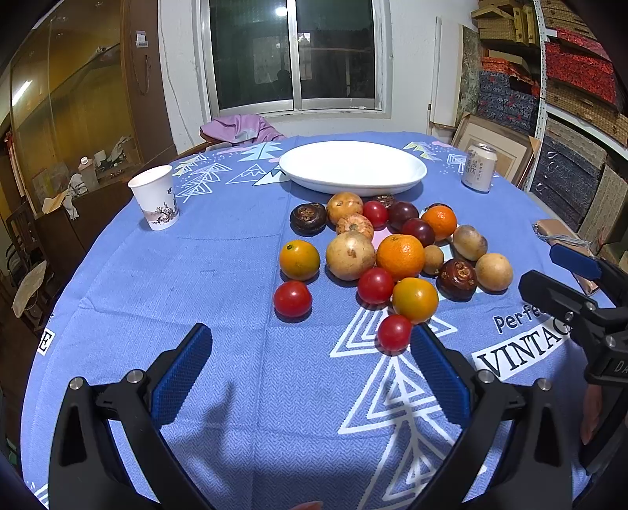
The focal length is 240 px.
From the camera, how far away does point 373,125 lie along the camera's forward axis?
53.00 inches

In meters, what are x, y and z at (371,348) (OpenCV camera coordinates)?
(0.047, 0.069, 0.173)

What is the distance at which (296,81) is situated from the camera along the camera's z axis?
3.942 feet

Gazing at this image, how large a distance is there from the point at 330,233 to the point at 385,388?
0.615 ft

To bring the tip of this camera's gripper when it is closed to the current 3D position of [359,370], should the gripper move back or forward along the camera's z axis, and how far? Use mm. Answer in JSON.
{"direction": "forward", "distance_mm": 29}

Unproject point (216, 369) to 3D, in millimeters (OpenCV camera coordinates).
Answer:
(-72, 85, 161)

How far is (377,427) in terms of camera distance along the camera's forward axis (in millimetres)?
123

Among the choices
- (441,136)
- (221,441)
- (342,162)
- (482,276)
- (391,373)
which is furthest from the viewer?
(441,136)

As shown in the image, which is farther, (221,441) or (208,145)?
(208,145)

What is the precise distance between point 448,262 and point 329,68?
1.548 meters

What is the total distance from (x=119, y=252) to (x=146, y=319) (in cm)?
15.8

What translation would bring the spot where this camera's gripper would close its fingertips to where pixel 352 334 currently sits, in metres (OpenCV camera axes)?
(0.034, 0.026, 0.053)

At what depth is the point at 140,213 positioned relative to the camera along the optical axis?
0.361 meters

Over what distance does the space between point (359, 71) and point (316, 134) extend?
54.4cm

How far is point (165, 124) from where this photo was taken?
109.4 cm

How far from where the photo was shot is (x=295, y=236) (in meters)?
0.284

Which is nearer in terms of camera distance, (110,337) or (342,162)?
(110,337)

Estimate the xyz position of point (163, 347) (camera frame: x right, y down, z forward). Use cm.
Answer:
(-12.8, 7.8, 17.2)

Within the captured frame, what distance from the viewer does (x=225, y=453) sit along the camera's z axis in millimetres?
110

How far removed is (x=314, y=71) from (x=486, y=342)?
1619 mm

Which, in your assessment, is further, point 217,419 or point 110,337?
point 110,337

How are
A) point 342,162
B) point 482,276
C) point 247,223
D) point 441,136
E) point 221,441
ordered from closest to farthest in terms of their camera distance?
point 221,441 < point 482,276 < point 247,223 < point 342,162 < point 441,136

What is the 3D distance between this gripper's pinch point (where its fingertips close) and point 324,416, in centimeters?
6.9

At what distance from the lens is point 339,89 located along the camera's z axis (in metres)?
1.283

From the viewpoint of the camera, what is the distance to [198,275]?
0.791ft

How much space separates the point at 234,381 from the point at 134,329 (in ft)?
0.399

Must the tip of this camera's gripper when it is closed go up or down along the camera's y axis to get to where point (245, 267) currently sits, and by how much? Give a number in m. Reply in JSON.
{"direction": "up", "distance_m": 0.025}
